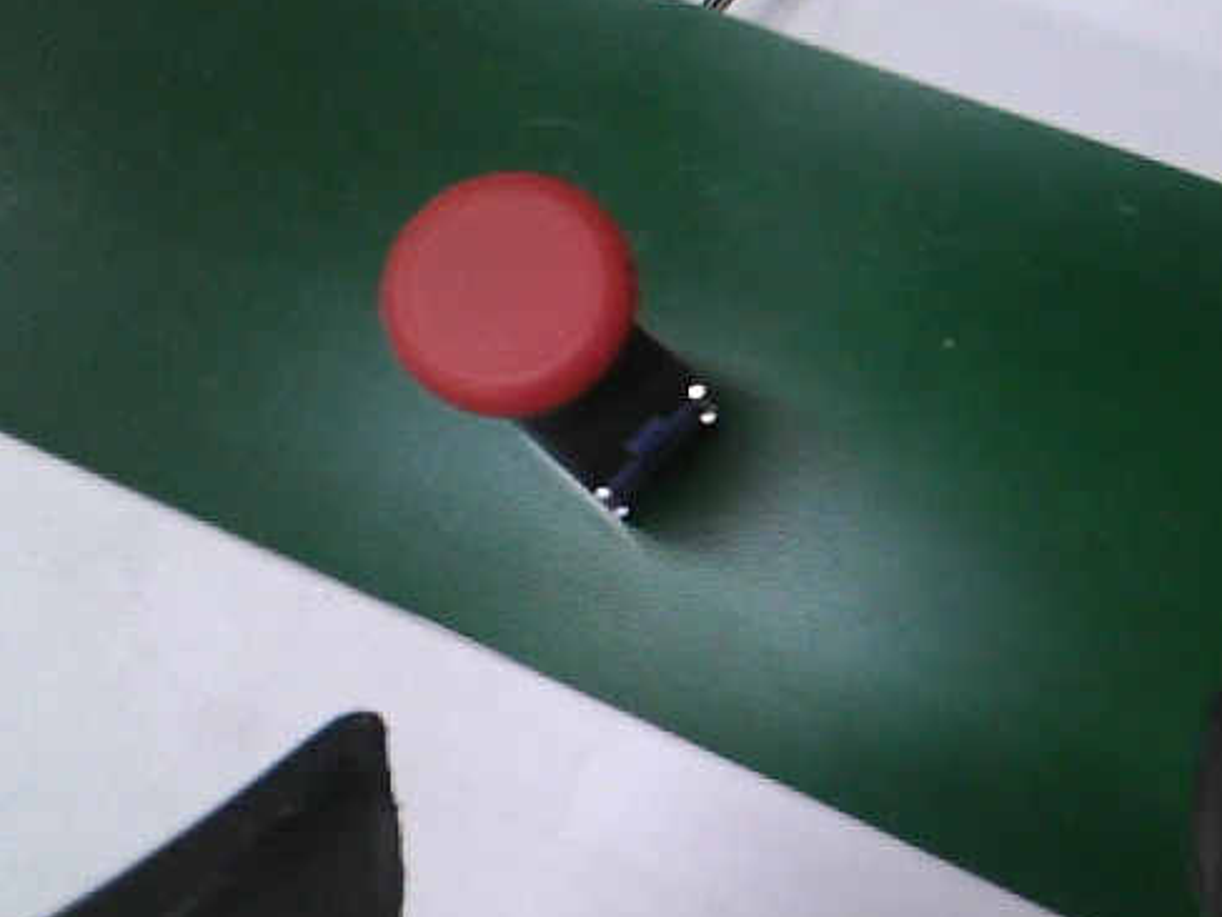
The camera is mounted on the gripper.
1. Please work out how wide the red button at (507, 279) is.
approx. 3.5 cm
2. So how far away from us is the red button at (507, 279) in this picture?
approx. 16.9 cm
